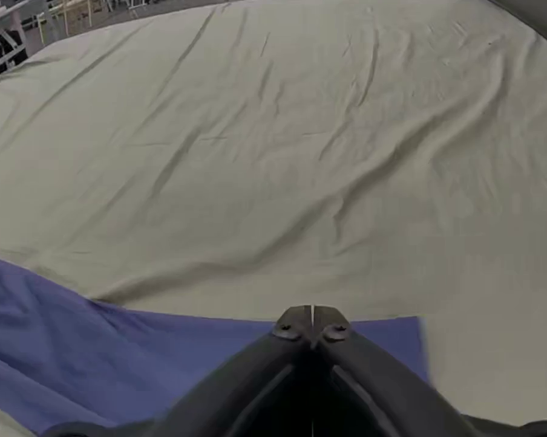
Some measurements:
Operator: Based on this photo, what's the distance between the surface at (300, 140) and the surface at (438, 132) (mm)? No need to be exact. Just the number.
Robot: 191
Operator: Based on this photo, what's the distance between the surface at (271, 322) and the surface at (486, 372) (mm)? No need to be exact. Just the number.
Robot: 184
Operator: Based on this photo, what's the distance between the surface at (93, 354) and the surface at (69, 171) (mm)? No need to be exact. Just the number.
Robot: 339
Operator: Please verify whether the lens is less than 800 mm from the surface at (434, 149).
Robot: yes
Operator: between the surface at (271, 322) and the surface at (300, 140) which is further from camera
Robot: surface at (300, 140)
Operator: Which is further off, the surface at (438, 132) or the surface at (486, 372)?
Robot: surface at (438, 132)
